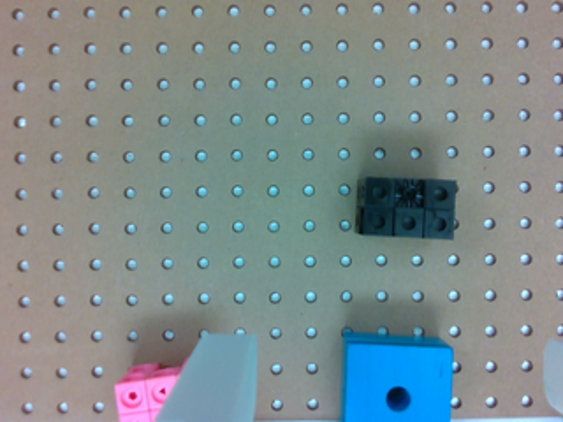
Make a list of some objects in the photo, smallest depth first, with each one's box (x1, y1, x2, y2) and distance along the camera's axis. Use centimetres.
1. pink block: [144, 367, 181, 410], 34.7 cm
2. black block: [394, 207, 424, 237], 34.7 cm
3. pink block: [114, 371, 148, 415], 34.7 cm
4. black block: [424, 209, 456, 239], 34.8 cm
5. black block: [357, 178, 394, 207], 34.8 cm
6. black block: [394, 179, 426, 207], 34.8 cm
7. black block: [359, 206, 394, 236], 34.8 cm
8. black block: [424, 179, 457, 209], 35.0 cm
9. blue cube: [341, 332, 454, 422], 35.4 cm
10. pink block: [127, 362, 162, 376], 37.3 cm

